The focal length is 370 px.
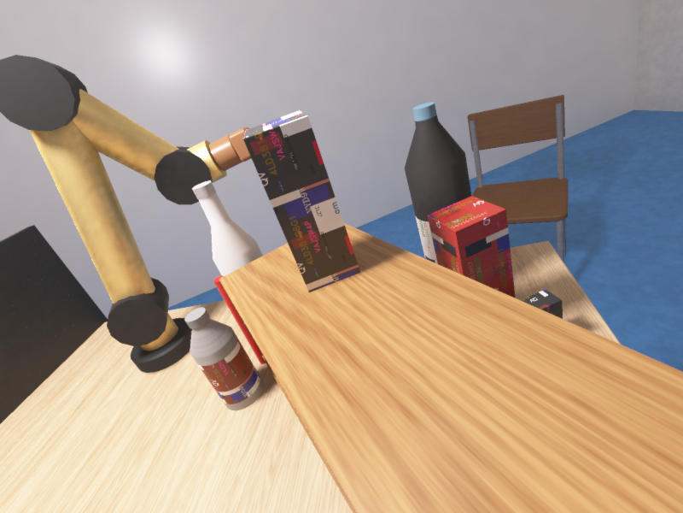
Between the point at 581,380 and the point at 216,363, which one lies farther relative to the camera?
the point at 216,363

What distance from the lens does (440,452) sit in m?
0.233

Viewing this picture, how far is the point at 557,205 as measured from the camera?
1.617 meters

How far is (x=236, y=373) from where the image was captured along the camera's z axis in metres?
0.533

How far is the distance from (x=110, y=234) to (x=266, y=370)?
0.346 m

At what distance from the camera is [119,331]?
658mm

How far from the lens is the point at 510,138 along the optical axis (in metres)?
1.830

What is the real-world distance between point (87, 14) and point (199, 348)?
8.581 feet

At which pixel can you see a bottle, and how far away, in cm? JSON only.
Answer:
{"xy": [224, 361], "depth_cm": 51.6}

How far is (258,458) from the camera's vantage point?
475mm

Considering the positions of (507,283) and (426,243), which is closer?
(507,283)

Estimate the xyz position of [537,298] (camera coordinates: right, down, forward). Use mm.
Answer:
(249, 54, 468)

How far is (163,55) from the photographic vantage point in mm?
2345

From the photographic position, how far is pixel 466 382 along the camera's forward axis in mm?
271

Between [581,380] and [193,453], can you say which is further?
[193,453]

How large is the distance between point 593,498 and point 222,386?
461 mm

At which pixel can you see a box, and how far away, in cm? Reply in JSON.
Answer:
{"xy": [302, 198], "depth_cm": 39.4}

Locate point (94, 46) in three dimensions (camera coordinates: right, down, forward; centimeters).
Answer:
(-149.7, -127.0, 223.2)

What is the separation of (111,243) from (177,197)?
13.2cm
